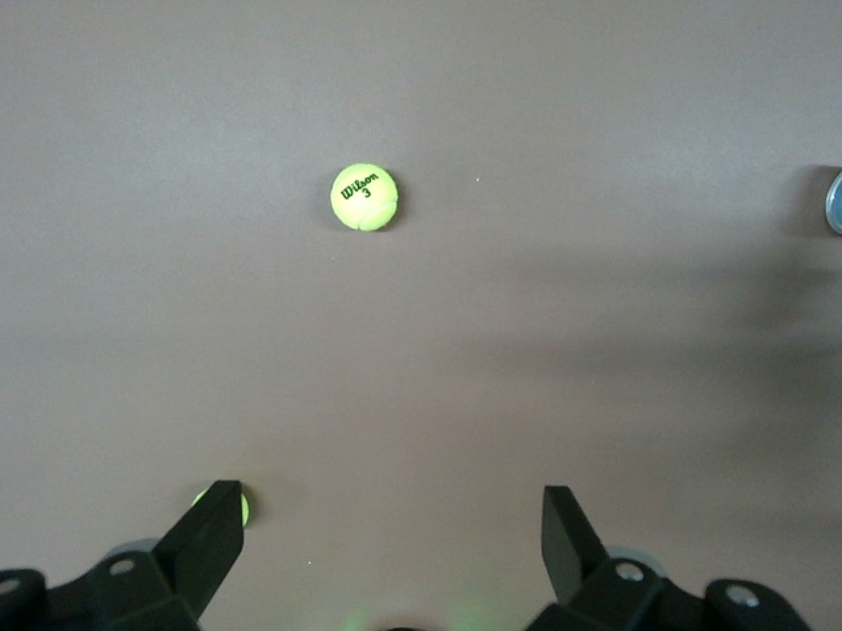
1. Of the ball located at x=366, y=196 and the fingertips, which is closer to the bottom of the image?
the fingertips
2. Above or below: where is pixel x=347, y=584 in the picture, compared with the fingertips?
below
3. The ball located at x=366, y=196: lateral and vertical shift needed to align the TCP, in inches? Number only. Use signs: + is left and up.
[2, 6]
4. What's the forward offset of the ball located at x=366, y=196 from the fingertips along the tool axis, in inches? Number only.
14
